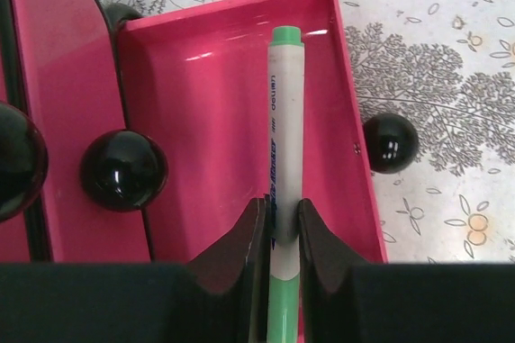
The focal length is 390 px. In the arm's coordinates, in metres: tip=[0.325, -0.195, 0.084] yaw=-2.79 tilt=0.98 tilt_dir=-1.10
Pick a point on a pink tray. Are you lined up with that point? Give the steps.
Pink tray: at (204, 113)
Spot straight below the gripper: (284, 202)
Gap right in the image: about -0.061 m
Gap up in the image: about 0.049 m
Image right, in the arm's axes = (cos(yaw), sin(yaw)) = (cos(-2.79), sin(-2.79)) = (-0.939, -0.344)
Image up, in the arm's axes = (-sin(yaw), cos(yaw)) = (0.344, -0.939)
Move = gap right * image right + gap up * image up = -0.061 * (-0.939, -0.344) + 0.049 * (0.344, -0.939) = (0.074, -0.025) m
New position = tip + move = (0.325, -0.195) + (0.074, -0.025) = (0.399, -0.220) m
Length of the move = sqrt(0.074^2 + (-0.025)^2) = 0.078 m
Lined up (within 0.02 m)? 0.078 >= 0.02, so no
